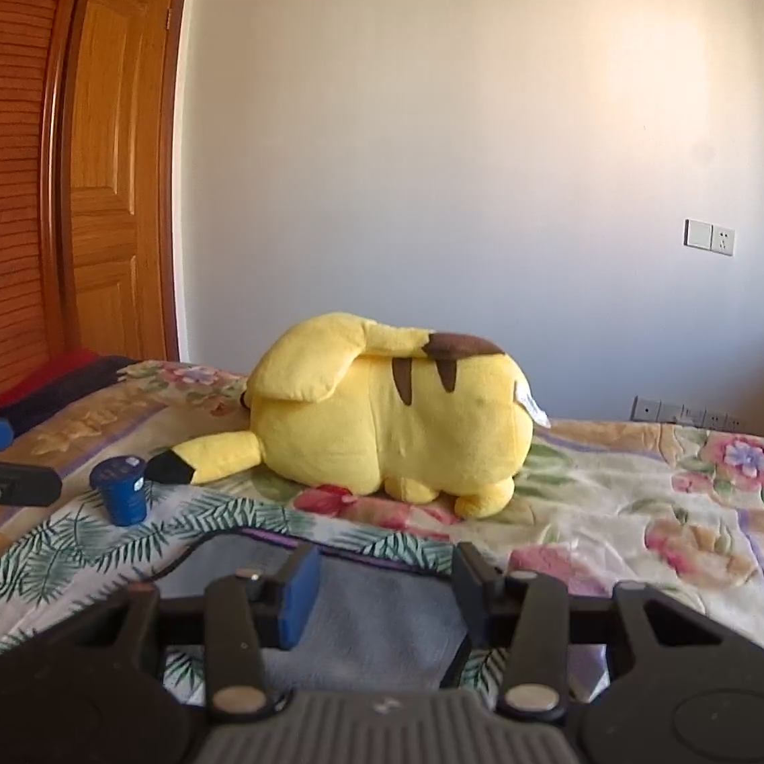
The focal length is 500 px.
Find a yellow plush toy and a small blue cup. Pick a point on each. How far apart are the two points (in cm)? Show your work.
Yellow plush toy: pixel (353, 404), depth ≈ 62.4 cm
Small blue cup: pixel (118, 476), depth ≈ 50.0 cm
Difference across the image ≈ 27.4 cm
Depth difference = 62.4 − 50.0 = 12.4 cm
Straight-line distance = √(difference across the image² + depth difference²) = √(27.4² + 12.4²) = 30.1 cm
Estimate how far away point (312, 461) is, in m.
0.633
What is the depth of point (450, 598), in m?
0.436
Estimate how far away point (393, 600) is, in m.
0.430
